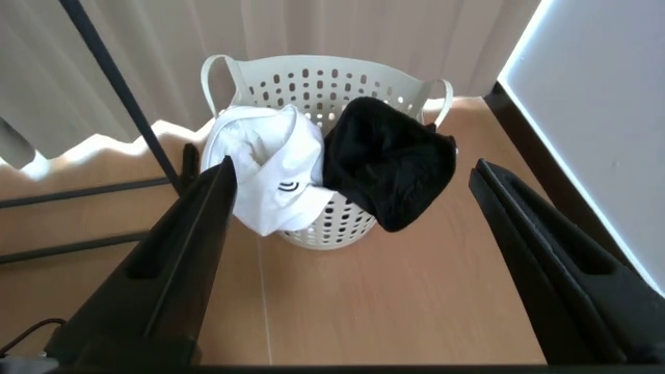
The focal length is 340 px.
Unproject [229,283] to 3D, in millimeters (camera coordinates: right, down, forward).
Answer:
(-234, 216, 777)

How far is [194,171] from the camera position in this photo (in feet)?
3.033

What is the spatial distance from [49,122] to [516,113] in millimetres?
1353

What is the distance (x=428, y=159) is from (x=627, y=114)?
56.8 cm

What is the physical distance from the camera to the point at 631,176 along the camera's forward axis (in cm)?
75.6

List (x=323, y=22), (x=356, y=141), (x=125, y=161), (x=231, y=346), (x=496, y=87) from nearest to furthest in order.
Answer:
1. (x=356, y=141)
2. (x=231, y=346)
3. (x=323, y=22)
4. (x=125, y=161)
5. (x=496, y=87)

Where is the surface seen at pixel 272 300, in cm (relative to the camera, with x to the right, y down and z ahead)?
(-13.0, 25.0, 75.8)

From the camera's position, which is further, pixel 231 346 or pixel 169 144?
pixel 169 144

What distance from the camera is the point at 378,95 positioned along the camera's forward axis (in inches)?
31.00

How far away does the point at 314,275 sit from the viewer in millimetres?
795

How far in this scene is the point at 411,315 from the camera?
749 mm

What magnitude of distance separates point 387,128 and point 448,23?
0.550 meters

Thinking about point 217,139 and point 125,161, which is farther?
point 125,161

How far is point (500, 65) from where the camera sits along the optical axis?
1.050 metres

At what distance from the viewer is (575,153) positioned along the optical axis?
0.889 m

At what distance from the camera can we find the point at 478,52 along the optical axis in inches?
39.35

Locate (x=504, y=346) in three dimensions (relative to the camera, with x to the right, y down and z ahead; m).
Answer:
(0.373, 0.336, 0.718)

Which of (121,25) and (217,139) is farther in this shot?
(121,25)

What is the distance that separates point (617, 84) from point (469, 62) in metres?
0.387

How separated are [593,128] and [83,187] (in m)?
1.344

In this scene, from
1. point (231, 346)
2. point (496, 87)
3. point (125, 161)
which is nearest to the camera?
point (231, 346)

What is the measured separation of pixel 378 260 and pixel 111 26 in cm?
82.7

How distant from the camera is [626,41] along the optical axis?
72.0cm
